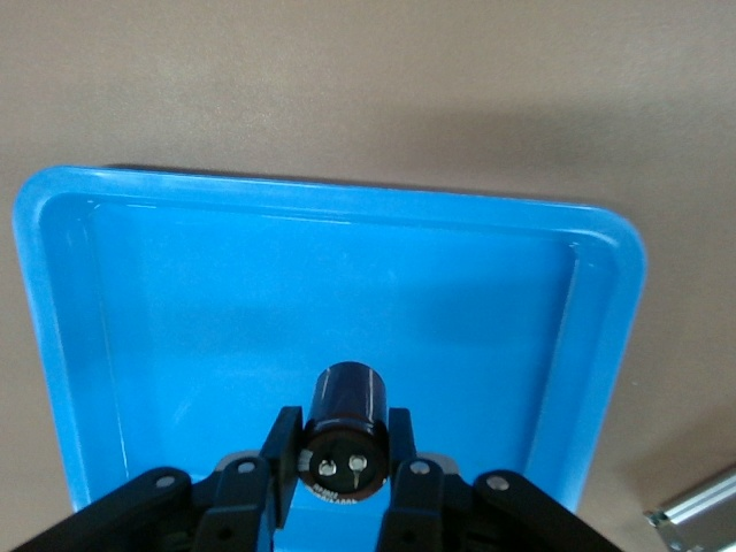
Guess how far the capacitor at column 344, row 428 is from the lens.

13.8 cm

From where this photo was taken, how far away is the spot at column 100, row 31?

23.1 cm

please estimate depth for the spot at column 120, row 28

23.0 cm

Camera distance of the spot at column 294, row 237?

26.0 cm

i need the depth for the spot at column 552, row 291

26.3 cm

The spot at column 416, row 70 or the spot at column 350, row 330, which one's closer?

The spot at column 416, row 70

